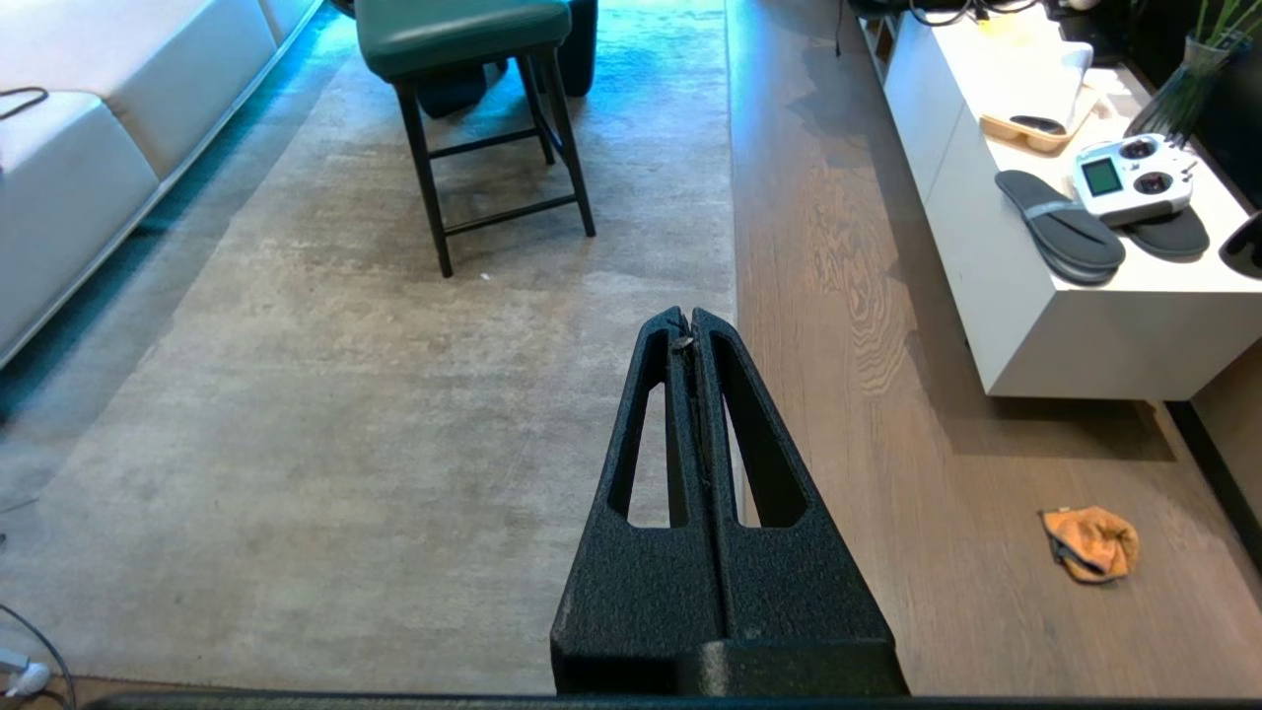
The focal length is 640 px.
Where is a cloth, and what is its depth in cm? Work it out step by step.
Position in the image: (1090, 543)
Edge pixels: (1088, 507), (1093, 584)
Size in the image = √((1093 - 1088)² + (584 - 507)²) = 77 px
Physical size ≈ 13.7 cm
Depth = focal length × physical size / size in the image = 640 × 13.7 / 77 = 113.9 cm
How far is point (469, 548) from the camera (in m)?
1.230
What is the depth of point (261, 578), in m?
1.212
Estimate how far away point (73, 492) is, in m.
1.342
